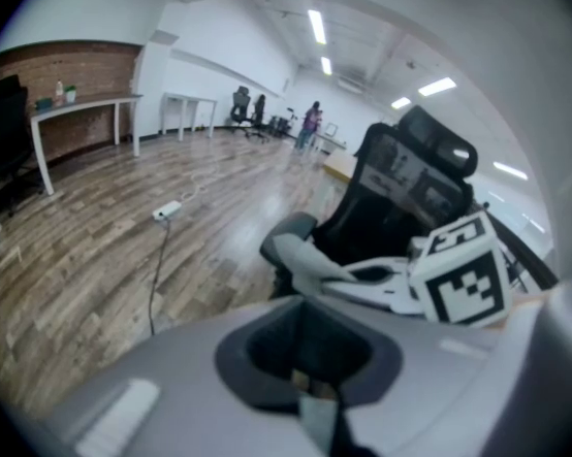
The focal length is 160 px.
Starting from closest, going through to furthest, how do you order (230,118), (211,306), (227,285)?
1. (211,306)
2. (227,285)
3. (230,118)

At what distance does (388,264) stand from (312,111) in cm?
462.3

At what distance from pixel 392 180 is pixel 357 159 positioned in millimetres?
154

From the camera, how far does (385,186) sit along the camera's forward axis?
0.49m

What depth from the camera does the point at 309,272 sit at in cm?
20.7

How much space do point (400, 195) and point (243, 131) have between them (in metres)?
4.75

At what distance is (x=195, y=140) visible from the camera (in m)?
2.34

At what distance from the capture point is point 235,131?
3746 mm

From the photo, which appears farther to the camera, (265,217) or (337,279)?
(265,217)

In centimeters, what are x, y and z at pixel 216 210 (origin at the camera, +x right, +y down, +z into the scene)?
(-59.5, -14.5, 126.9)

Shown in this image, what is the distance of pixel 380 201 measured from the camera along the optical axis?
51.1cm

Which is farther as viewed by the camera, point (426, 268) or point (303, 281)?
point (303, 281)

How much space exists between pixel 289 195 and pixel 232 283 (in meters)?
1.33

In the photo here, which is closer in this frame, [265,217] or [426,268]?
[426,268]

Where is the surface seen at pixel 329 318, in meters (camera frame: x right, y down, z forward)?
(0.024, 0.051, 0.078)

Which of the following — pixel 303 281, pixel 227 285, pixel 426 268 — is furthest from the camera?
pixel 227 285

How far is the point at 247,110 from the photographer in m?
3.42

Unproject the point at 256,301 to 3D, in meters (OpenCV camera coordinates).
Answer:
(-0.169, 0.413, 0.830)

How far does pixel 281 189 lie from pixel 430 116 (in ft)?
5.68

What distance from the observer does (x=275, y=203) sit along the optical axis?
1654mm

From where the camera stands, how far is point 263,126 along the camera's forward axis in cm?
366.0

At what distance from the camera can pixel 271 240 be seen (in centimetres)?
33.6

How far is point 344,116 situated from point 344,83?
1.27m
